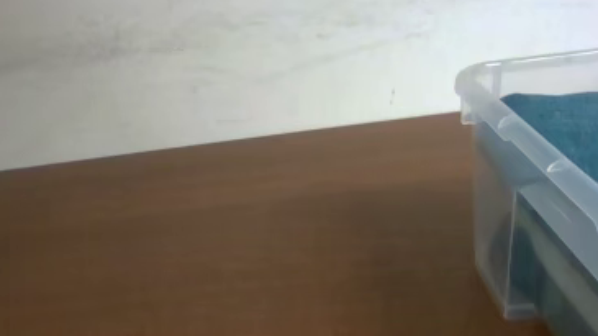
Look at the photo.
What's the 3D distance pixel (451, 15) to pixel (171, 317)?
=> Around 16.9 in.
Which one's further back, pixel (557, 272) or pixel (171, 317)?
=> Pixel (171, 317).
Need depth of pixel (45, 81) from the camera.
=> Around 23.0 in.
